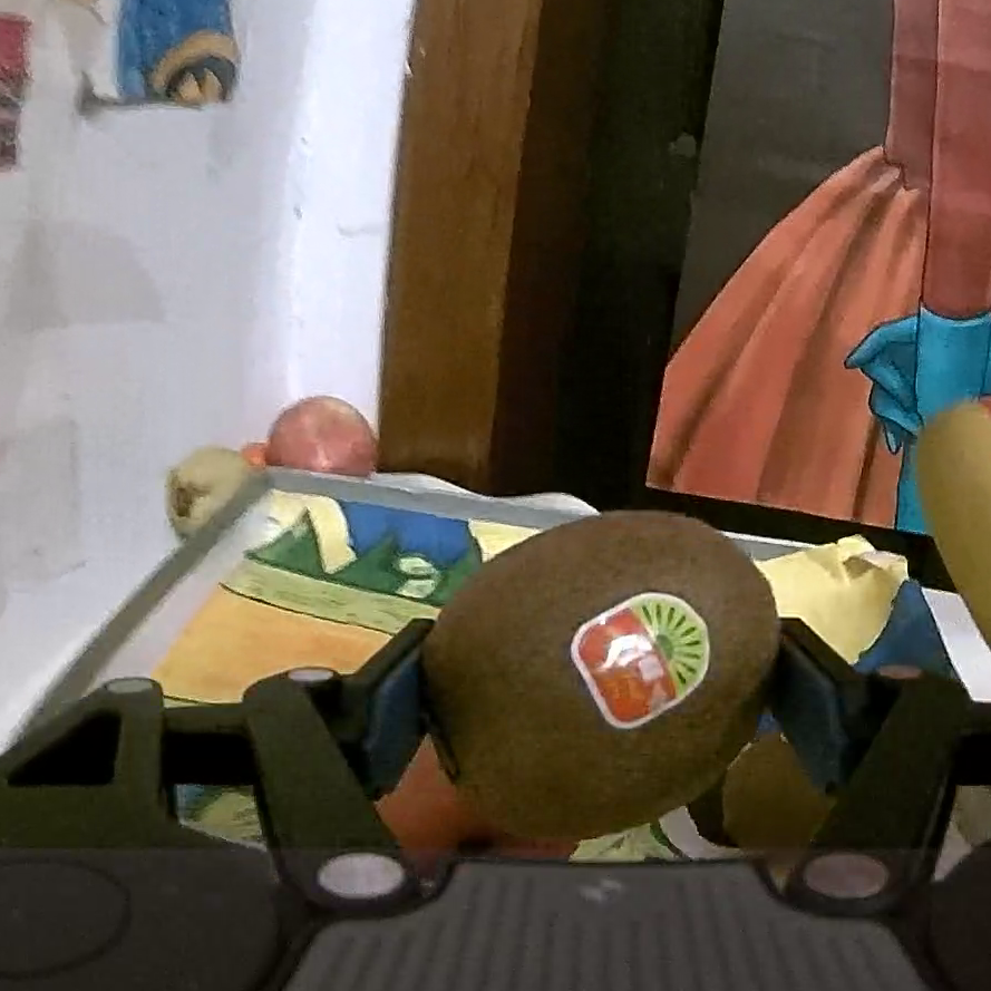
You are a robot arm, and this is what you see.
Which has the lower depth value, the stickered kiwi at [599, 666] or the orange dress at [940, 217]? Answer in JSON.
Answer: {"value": "stickered kiwi"}
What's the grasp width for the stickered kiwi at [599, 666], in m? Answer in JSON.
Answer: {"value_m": 0.058}
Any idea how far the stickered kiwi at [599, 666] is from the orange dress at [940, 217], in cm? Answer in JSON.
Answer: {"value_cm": 65.6}
